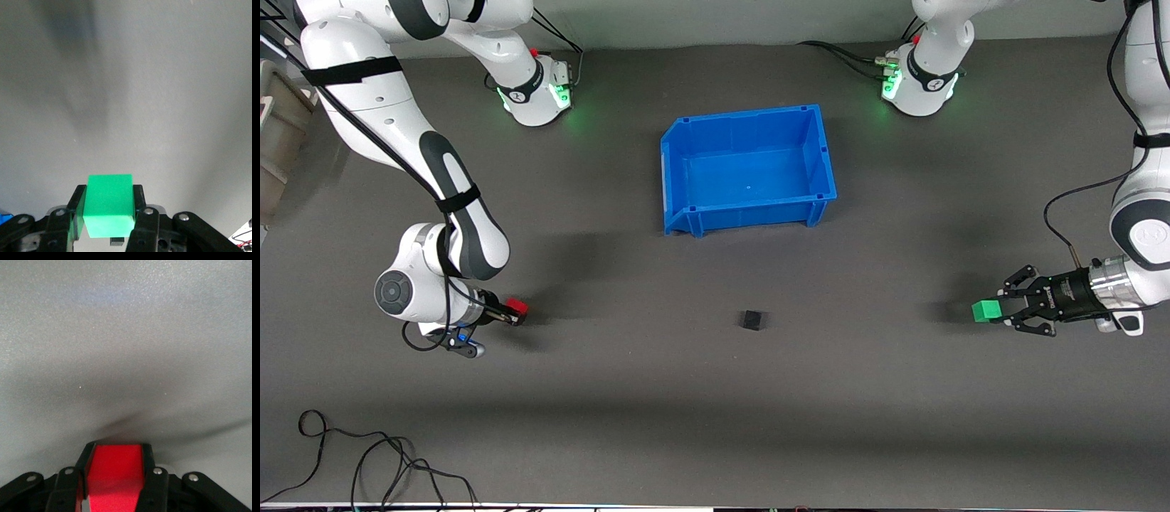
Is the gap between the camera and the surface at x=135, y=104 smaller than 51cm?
yes
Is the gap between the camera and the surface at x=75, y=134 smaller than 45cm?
yes
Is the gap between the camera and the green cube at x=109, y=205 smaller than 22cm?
yes
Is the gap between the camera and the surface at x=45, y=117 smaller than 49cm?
yes
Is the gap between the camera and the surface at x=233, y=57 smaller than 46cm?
yes
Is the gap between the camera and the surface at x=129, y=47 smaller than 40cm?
yes
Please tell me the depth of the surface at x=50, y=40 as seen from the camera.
19.1cm
